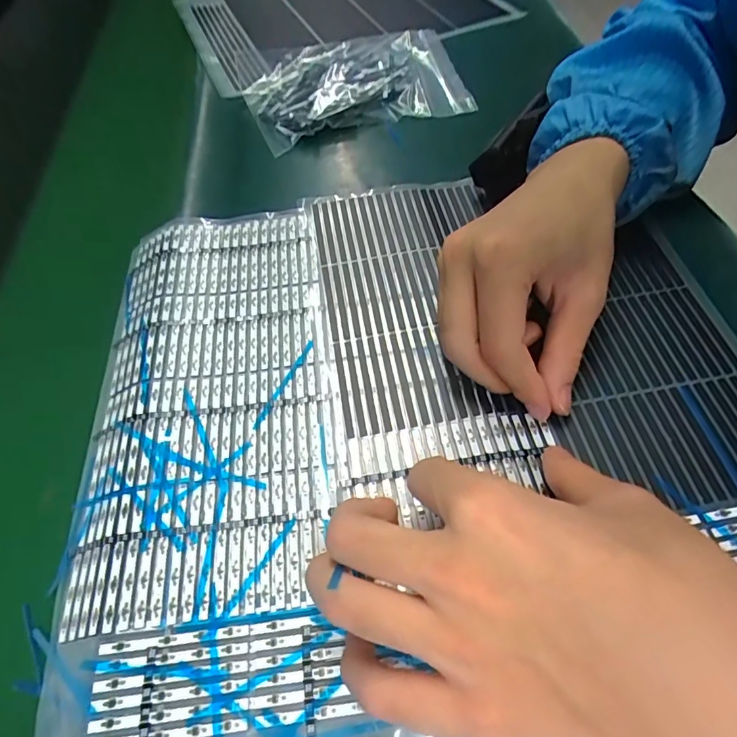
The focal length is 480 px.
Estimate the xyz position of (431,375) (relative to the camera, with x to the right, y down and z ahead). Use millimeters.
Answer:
(35, 4, 265)

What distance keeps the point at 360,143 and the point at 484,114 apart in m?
0.105

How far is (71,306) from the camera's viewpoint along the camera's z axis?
115.2cm

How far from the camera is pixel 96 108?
60.6 cm

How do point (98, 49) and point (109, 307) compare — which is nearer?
point (98, 49)

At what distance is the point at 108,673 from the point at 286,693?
2.86 inches

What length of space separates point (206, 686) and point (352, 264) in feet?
0.774

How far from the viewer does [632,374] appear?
0.259 metres

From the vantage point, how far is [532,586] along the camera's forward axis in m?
0.137

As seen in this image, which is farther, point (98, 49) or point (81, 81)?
point (81, 81)

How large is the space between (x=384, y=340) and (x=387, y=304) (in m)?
0.027

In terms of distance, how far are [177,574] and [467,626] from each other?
0.135m

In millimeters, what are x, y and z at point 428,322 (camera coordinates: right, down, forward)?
(36, -27, 284)

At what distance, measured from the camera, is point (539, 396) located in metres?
0.234

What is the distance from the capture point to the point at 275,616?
7.98 inches

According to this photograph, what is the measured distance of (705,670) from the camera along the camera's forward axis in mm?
116

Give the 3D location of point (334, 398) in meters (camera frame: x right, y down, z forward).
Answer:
(-0.018, 0.016, 0.261)

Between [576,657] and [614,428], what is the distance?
0.142 m

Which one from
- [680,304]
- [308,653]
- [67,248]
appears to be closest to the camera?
[308,653]

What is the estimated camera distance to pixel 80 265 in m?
1.060

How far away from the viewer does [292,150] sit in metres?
0.393

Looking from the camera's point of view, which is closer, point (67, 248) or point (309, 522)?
point (309, 522)

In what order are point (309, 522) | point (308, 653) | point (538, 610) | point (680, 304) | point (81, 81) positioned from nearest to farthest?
point (538, 610) < point (308, 653) < point (309, 522) < point (680, 304) < point (81, 81)
